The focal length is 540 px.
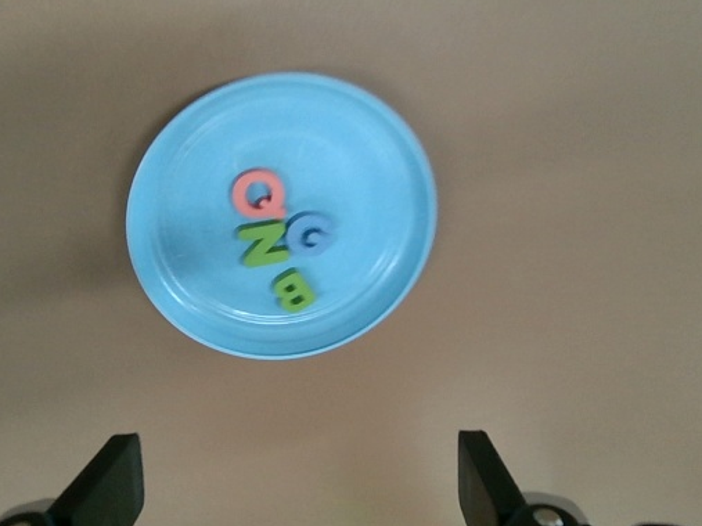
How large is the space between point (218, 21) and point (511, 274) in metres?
0.281

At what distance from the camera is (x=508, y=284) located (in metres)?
0.430

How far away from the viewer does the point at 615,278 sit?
1.480ft

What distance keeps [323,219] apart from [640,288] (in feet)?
0.946

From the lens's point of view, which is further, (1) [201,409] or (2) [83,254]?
(1) [201,409]

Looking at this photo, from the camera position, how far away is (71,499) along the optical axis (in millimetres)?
114

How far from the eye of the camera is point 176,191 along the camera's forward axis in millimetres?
332

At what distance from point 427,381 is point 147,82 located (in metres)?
0.315

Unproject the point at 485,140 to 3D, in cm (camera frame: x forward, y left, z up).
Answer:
(36.9, -9.2, 8.5)

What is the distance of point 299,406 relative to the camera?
441 mm

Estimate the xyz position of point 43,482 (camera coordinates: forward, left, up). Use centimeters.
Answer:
(42.3, 24.5, -17.5)

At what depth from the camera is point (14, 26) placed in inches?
10.97

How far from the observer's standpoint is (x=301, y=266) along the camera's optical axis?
1.239 ft

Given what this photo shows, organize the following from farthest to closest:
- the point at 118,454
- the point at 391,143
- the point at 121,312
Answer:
the point at 121,312, the point at 391,143, the point at 118,454

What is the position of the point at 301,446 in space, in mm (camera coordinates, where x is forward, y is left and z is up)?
(463, 43, -157)

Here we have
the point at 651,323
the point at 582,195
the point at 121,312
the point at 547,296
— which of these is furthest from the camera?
the point at 651,323

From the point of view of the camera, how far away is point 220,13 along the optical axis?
297mm

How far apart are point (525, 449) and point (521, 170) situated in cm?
28.7

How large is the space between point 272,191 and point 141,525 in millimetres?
328

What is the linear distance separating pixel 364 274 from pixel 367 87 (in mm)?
131

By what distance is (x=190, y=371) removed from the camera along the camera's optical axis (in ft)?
1.325

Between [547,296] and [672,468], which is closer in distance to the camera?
[547,296]

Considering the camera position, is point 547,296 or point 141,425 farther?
point 547,296
